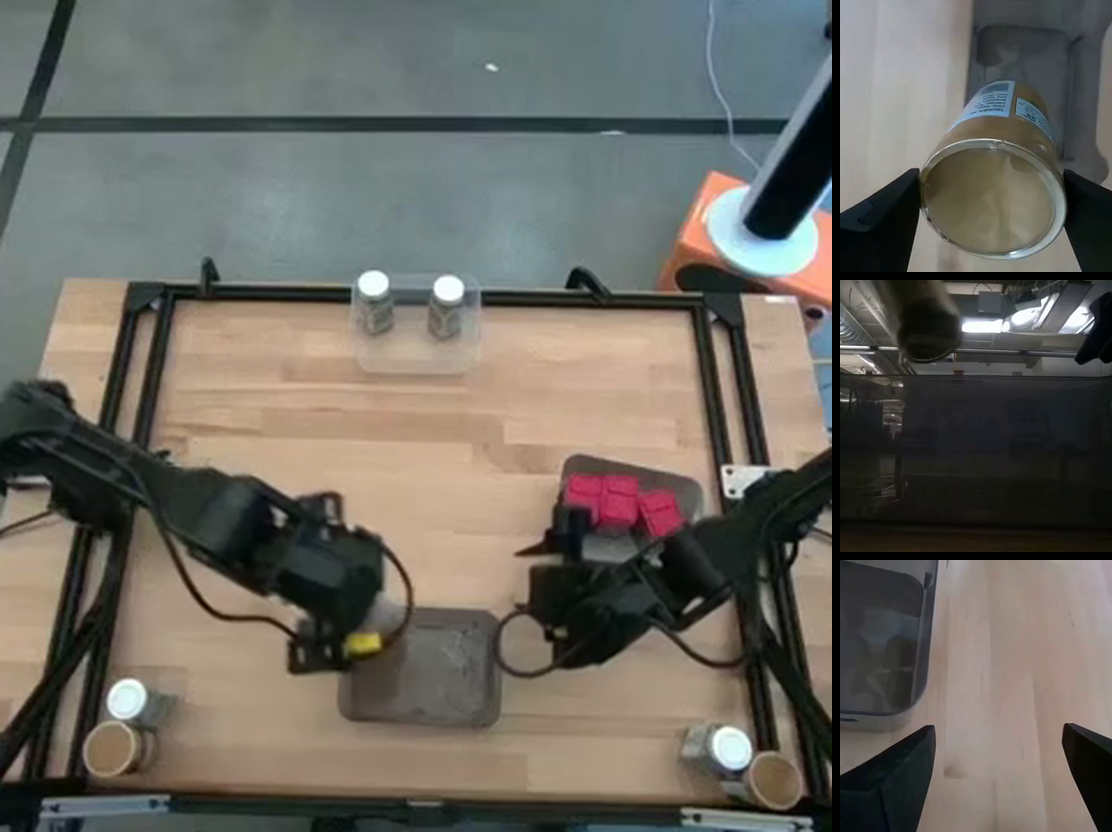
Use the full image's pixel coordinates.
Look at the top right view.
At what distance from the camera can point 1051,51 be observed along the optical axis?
0.313 m

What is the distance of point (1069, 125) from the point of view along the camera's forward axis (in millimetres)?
312

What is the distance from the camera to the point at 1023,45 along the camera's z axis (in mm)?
310

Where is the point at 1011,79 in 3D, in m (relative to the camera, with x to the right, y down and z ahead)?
(0.043, -0.070, 0.308)

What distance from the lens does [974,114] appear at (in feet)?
0.344

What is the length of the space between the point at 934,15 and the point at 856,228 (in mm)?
304

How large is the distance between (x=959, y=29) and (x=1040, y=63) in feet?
0.361

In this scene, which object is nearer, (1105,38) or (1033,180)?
(1033,180)

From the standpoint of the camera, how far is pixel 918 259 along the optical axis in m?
0.295

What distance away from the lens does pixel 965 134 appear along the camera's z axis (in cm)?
9.0

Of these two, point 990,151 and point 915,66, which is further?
point 915,66

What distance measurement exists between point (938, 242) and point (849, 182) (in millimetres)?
133

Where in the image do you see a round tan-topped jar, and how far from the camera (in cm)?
[991, 181], 9.4 cm

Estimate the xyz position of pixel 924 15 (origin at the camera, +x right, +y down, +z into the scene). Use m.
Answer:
(-0.065, -0.151, 0.303)

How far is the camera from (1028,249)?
9.8 cm

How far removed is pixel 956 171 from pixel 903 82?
23.6 cm

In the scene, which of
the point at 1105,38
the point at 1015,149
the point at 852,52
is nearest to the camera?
the point at 1015,149

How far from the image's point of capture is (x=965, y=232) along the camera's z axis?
0.100 metres
